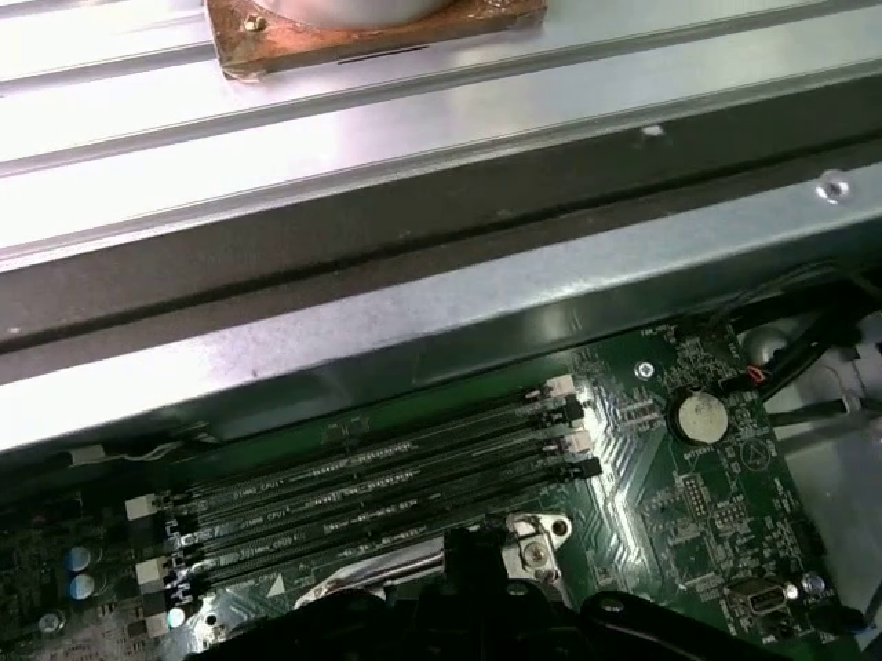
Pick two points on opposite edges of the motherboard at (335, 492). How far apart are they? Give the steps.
Physical span: about 27.3 cm
Endpoints: (68, 492), (795, 492)
Span in pixels = 795 - 68 = 727 px
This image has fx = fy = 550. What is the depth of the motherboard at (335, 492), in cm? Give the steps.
Distance from the camera = focal length * physical span / span in pixels = 550 * 27.3 / 727 = 20.7 cm
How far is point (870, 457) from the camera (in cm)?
23.3
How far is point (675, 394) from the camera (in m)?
0.217
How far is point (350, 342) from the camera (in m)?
0.060
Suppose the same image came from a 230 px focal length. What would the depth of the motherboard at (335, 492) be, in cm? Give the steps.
Distance from the camera = focal length * physical span / span in pixels = 230 * 27.3 / 727 = 8.6 cm
